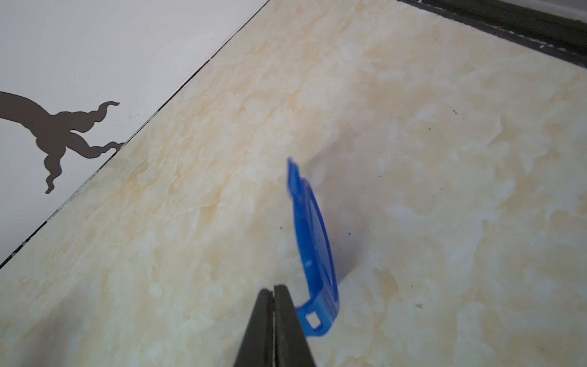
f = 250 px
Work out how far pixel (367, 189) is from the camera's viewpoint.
24.4 cm.
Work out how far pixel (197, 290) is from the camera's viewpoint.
28.4 cm.
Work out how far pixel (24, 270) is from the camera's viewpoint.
48.2 cm.
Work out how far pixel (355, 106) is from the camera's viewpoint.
28.5 cm.
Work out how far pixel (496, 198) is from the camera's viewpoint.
20.0 cm.
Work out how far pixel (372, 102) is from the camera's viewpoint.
27.8 cm.
